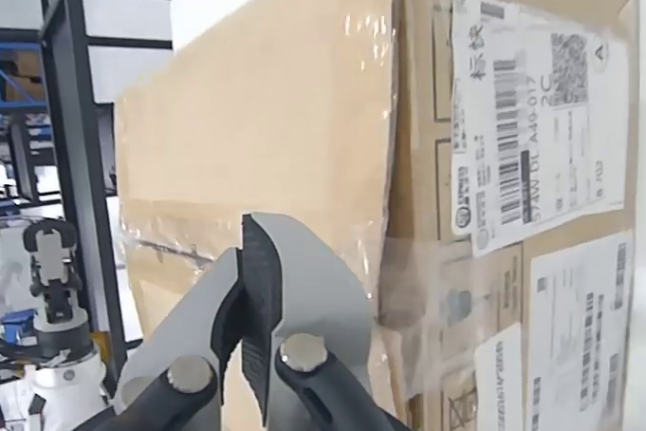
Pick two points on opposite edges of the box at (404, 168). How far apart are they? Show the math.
Real span: about 26.5 cm
Endpoints: (190, 42), (630, 302)
Span in pixels = sqrt((630 - 190)^2 + (302 - 42)^2) = 511 px
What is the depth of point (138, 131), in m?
0.346
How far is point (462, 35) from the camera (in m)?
0.145
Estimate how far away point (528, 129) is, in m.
0.169
